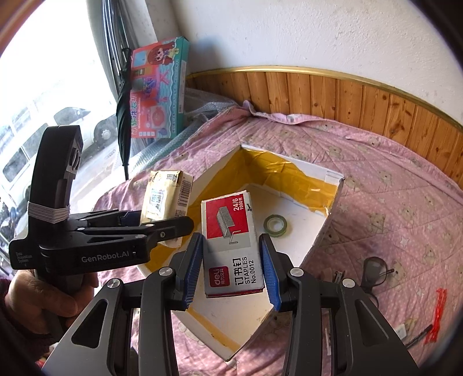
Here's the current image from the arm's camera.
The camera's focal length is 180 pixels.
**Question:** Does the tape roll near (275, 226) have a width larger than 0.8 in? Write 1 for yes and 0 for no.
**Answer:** 1

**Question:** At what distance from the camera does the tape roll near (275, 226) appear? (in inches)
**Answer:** Its depth is about 13.6 in.

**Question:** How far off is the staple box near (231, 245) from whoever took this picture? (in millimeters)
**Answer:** About 111 mm from the camera.

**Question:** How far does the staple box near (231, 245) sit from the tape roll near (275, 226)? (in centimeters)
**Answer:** The distance is about 25.5 cm.

